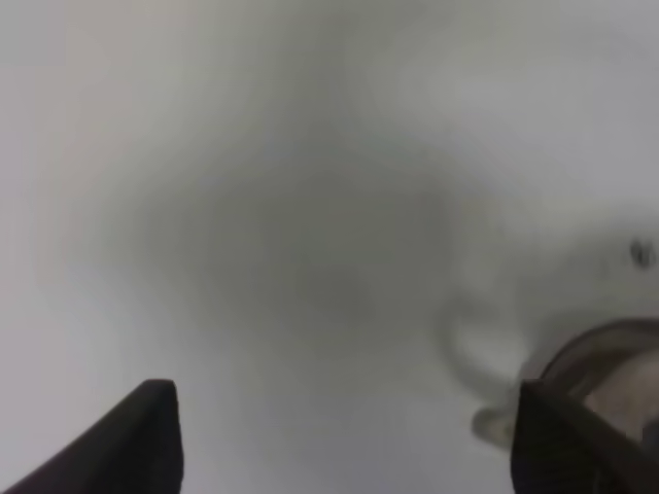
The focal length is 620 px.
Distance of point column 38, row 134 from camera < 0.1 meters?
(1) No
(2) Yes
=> (1)
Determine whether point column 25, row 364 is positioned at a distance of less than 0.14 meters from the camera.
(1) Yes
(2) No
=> (2)
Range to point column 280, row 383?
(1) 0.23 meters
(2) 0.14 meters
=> (1)
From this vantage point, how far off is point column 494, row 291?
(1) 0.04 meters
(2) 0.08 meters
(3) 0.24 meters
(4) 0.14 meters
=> (3)
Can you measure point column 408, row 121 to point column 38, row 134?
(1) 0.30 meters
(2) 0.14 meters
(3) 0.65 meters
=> (2)
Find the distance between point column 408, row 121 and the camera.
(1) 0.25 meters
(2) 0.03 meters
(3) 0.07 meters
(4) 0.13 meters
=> (1)
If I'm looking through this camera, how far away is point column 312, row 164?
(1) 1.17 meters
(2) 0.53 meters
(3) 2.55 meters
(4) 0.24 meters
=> (4)
